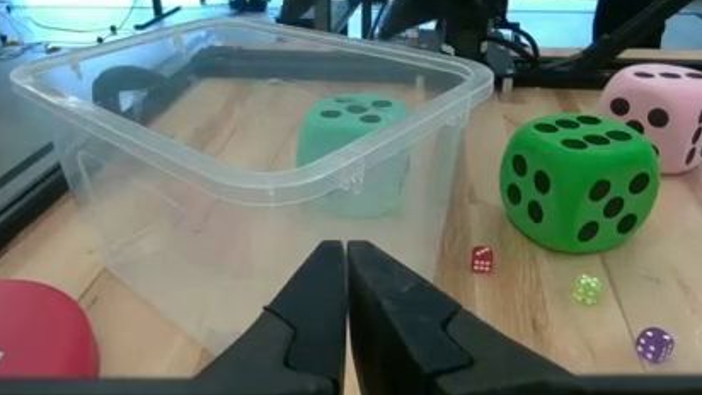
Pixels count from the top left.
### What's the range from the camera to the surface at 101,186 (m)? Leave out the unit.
0.317

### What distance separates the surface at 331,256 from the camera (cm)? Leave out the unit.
9.8

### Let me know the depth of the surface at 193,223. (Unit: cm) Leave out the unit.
26.5

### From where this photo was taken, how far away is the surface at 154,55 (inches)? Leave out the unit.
15.9

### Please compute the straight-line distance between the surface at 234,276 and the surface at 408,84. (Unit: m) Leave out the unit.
0.162

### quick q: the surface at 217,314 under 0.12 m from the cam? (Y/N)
N

